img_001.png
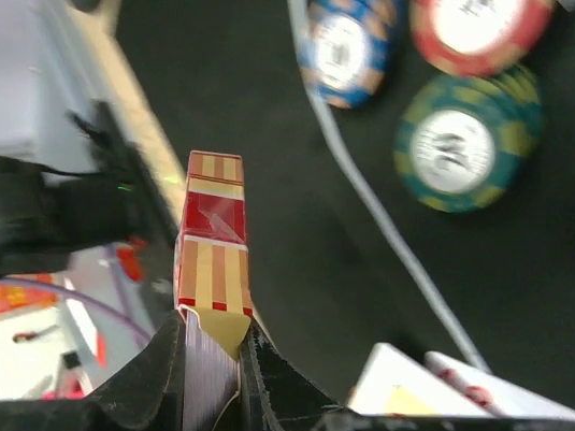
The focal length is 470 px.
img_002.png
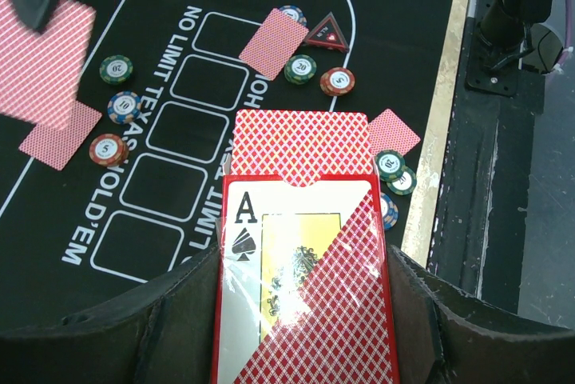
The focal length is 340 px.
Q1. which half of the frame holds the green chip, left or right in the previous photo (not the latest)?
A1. right

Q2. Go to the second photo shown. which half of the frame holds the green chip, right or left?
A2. left

